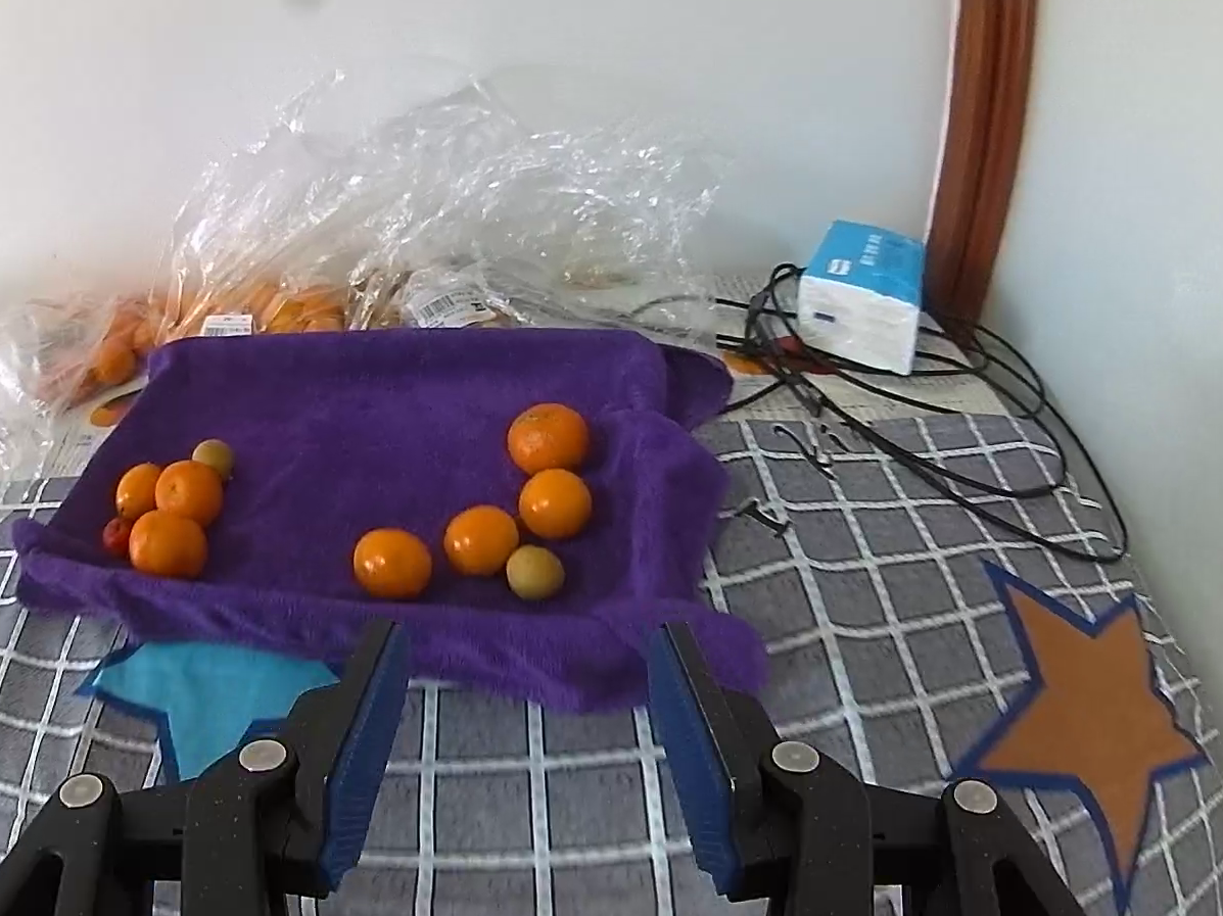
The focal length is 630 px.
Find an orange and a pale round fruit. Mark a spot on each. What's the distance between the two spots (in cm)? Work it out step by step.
Orange: pixel (478, 538), depth ~ 27.7 cm
Pale round fruit: pixel (535, 575), depth ~ 26.6 cm
Offset across the image ~ 2.9 cm
Depth offset = 27.7 - 26.6 = 1.1 cm
Distance = sqrt(offset across the image**2 + depth offset**2) = sqrt(2.9**2 + 1.1**2) = 3.1 cm
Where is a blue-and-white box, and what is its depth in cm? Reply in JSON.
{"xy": [864, 276], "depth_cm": 37.5}
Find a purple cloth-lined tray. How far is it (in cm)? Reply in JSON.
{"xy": [348, 432], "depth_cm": 37.0}
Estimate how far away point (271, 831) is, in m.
0.064
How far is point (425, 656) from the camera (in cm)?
24.7
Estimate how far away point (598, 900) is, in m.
0.185
